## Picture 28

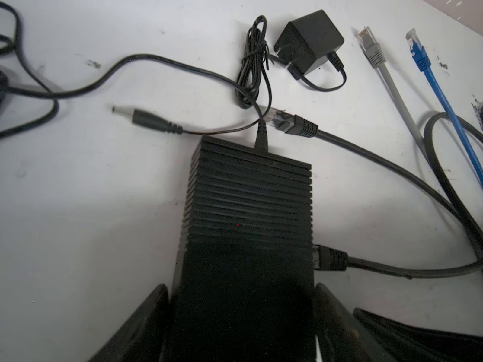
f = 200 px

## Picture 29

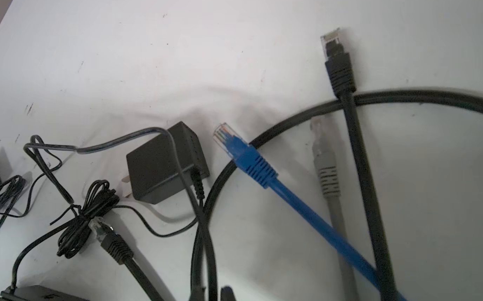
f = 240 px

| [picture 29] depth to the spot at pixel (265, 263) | 14 centimeters |
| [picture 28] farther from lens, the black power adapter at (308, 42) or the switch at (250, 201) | the black power adapter |
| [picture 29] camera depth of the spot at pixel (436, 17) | 16 centimeters |
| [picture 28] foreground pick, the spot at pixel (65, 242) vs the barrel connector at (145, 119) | the spot at pixel (65, 242) |
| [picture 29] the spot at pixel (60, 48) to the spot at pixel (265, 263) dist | 35 centimeters |
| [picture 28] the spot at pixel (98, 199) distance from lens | 10 centimeters |
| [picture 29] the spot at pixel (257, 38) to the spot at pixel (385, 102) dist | 10 centimeters |
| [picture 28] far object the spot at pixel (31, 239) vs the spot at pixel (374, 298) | the spot at pixel (374, 298) |
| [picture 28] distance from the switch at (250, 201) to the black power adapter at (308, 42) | 13 centimeters |
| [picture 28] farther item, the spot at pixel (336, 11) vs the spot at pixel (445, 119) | the spot at pixel (445, 119) |
